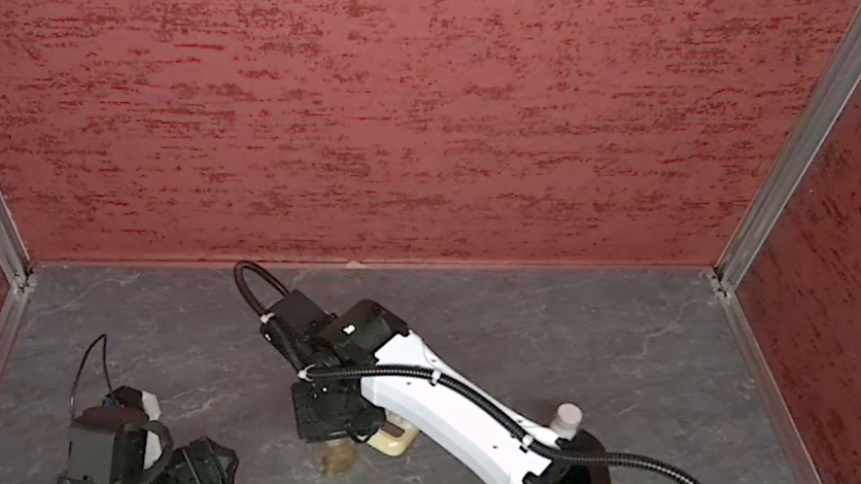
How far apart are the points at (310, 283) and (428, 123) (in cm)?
32.8
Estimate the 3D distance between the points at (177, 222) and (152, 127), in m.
0.186
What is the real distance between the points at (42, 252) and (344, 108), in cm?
58.9
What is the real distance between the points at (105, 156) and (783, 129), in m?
0.980
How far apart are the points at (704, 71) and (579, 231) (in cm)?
29.8
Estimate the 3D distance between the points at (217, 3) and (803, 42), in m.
0.752
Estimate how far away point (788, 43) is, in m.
0.961
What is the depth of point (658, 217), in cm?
118.8
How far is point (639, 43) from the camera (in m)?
0.958
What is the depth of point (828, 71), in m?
0.975
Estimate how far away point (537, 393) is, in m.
1.085
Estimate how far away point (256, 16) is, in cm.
93.0
